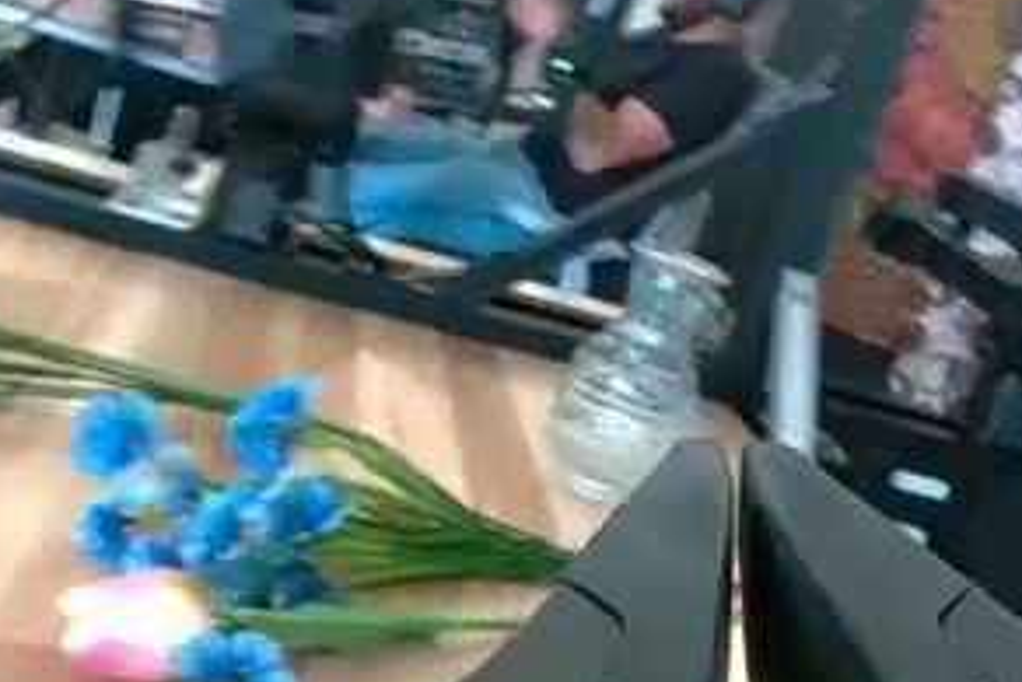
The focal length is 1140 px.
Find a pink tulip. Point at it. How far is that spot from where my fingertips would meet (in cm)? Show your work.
Where the fingertips would meet: at (742, 503), depth ≈ 11.0 cm
Pink tulip: at (134, 613), depth ≈ 36.7 cm
Forward = object depth − fingertip depth = 36.7 − 11.0 = 25.7 cm
Right of the fingertips ≈ -17.3 cm
Down from the fingertips ≈ 8.1 cm
Distance = √(forward² + right² + down²) = √(25.7² + (-17.3)² + 8.1²) = 32.0 cm
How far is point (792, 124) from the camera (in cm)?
79.2
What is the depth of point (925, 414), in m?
0.933
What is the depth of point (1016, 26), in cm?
317.7
